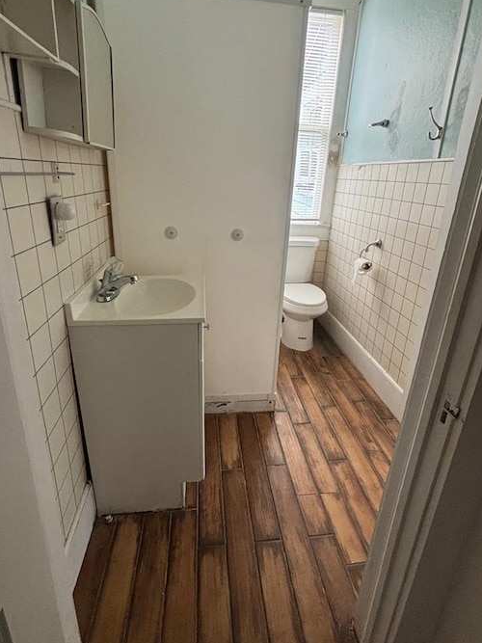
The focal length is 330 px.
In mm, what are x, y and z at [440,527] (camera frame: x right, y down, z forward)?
(435, 443, 759)

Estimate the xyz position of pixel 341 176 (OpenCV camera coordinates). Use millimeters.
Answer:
(848, -1231, 2620)

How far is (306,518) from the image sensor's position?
57.7 inches

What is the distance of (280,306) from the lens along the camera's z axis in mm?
1804

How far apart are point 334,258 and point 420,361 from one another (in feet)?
7.33

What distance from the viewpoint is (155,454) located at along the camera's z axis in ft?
4.47

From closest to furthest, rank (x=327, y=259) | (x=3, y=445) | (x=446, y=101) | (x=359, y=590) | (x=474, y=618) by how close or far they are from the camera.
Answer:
(x=3, y=445)
(x=474, y=618)
(x=359, y=590)
(x=446, y=101)
(x=327, y=259)

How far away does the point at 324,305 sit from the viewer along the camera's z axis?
2.50 m

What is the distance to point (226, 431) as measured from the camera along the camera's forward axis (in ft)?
6.26

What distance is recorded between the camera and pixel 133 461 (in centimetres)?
136

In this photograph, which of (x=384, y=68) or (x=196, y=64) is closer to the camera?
(x=196, y=64)

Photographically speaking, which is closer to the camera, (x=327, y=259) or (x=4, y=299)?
(x=4, y=299)

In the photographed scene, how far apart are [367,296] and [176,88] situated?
68.9 inches

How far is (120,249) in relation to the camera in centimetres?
160

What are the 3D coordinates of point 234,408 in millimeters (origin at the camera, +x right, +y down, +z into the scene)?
(-37, 510, 2052)

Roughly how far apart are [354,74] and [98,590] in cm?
335

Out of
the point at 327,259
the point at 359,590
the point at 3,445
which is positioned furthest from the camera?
the point at 327,259

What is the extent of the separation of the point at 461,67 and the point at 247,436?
2116 mm

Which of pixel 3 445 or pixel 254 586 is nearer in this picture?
pixel 3 445

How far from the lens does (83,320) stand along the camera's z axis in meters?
1.11

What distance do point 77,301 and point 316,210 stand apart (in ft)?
7.55

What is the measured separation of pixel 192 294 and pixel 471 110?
1160 millimetres

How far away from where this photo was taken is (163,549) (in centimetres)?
134
